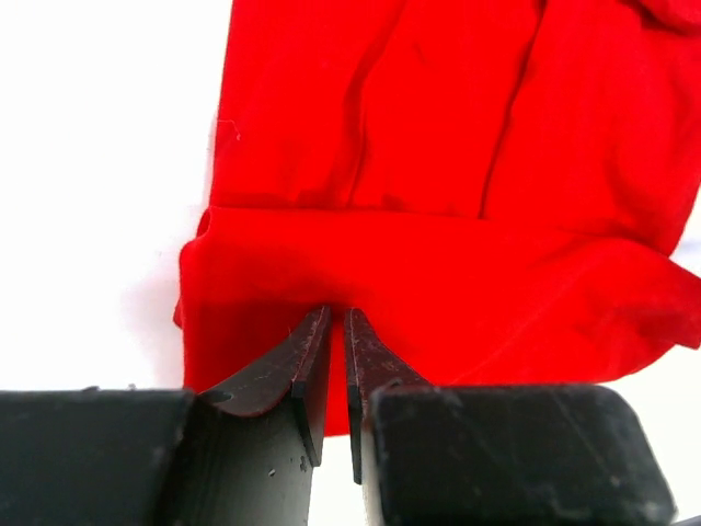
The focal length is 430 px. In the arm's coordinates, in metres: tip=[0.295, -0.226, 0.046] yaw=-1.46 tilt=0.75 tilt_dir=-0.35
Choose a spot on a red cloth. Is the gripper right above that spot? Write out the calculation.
Red cloth: at (473, 172)
Where the gripper would land: (327, 307)
Gap right in the image ≈ 0.074 m
Gap up in the image ≈ 0.048 m
Image right, in the arm's axes = (cos(yaw), sin(yaw)) = (cos(-1.46), sin(-1.46)) = (0.111, -0.994)
Image up, in the arm's axes = (-sin(yaw), cos(yaw)) = (0.994, 0.111)
Move = gap right × image right + gap up × image up = 0.074 × (0.111, -0.994) + 0.048 × (0.994, 0.111) = (0.056, -0.068) m
Goal = tip + move = (0.295, -0.226) + (0.056, -0.068) = (0.351, -0.294) m
Distance to move = √(0.056² + (-0.068)²) = 0.088 m
Lined up (within 0.02 m)? 0.088 ≥ 0.02, so no
